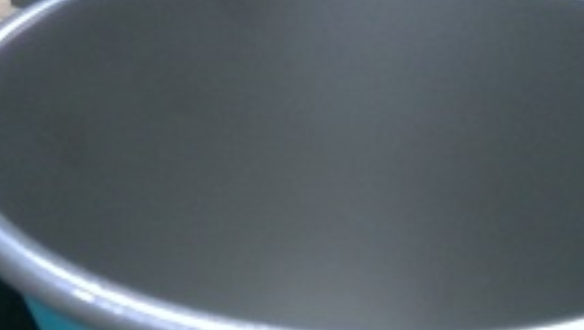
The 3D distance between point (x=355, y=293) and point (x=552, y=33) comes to 60 mm.
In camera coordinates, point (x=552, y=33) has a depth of 89 mm.
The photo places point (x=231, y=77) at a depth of 104 mm.
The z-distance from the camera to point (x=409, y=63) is 103 mm.
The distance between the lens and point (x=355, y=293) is 120 mm.
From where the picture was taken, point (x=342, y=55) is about 107 mm away.
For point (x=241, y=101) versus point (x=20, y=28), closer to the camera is point (x=20, y=28).
